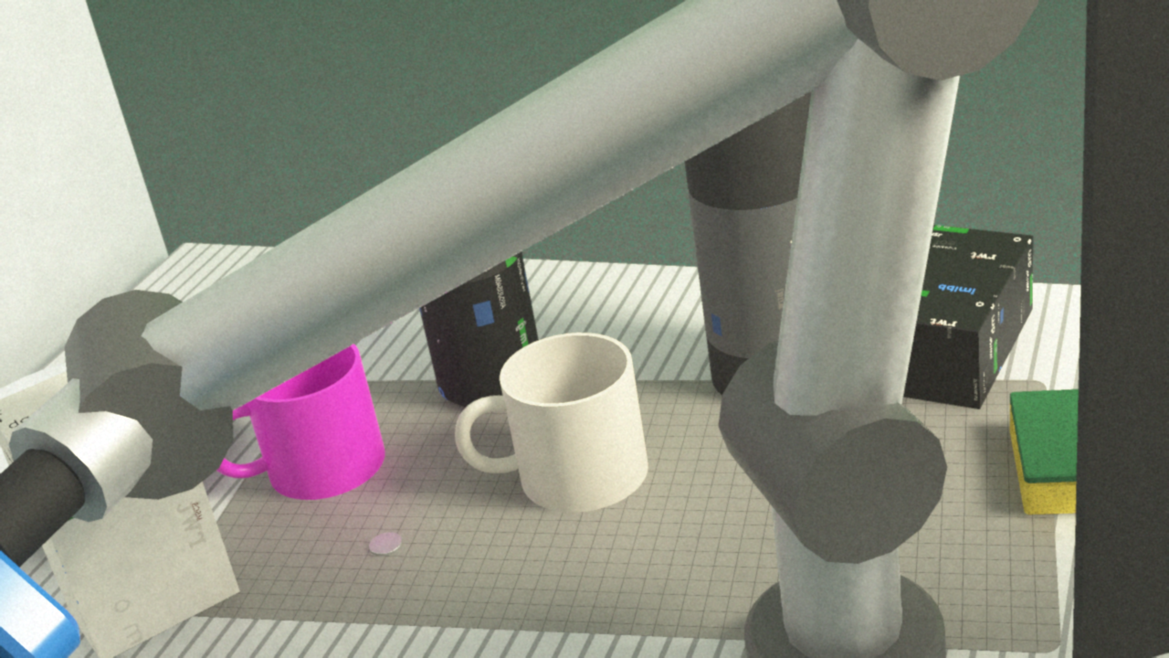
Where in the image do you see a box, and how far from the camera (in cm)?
[968, 313], 101.9 cm

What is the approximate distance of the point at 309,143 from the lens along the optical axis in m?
3.225

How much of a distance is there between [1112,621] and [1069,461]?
25.5 cm

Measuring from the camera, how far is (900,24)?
619mm

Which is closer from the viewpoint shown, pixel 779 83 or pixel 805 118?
pixel 779 83

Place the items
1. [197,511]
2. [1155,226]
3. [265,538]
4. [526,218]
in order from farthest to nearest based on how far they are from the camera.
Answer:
1. [265,538]
2. [197,511]
3. [526,218]
4. [1155,226]

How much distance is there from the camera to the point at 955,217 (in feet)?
8.335

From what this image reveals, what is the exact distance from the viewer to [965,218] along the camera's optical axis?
253.3 centimetres

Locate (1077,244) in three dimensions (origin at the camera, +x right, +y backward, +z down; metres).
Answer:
(0.775, -2.410, -0.133)

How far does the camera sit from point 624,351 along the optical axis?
1.002 m

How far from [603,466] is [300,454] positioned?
8.27 inches

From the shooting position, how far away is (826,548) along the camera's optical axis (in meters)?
0.736

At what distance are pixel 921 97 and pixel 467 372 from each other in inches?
20.40

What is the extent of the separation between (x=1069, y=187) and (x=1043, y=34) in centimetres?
69.7

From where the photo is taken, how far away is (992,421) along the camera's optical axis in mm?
1019

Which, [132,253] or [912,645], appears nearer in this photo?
[912,645]

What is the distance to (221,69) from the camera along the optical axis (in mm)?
3705

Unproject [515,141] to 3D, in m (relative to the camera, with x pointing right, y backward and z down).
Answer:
(-0.032, -0.701, -0.086)
